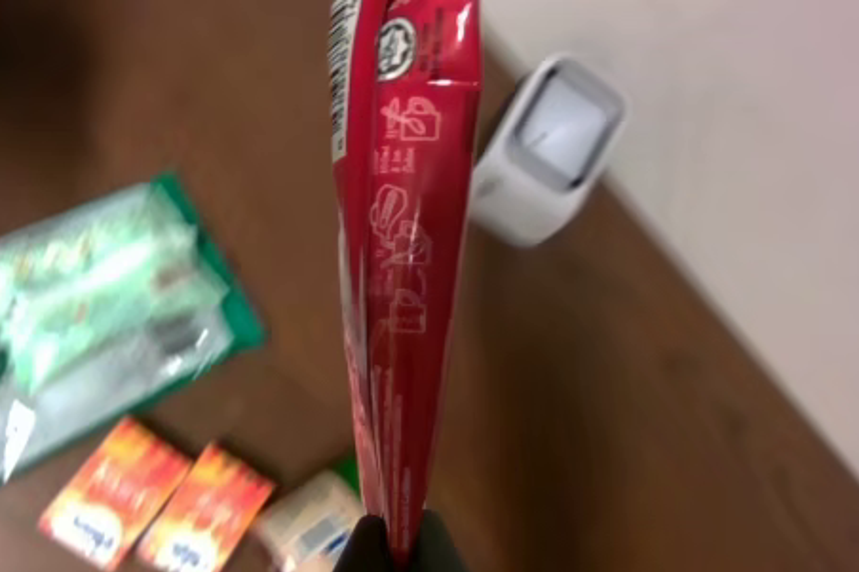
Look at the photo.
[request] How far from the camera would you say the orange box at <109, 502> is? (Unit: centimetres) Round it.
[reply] It's roughly 36 cm from the lens.
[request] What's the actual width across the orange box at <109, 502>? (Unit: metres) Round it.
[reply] roughly 0.05 m
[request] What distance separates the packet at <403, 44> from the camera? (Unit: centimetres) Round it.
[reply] Estimated at 8 cm.
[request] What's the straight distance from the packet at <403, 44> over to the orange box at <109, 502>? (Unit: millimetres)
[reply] approx 354 mm
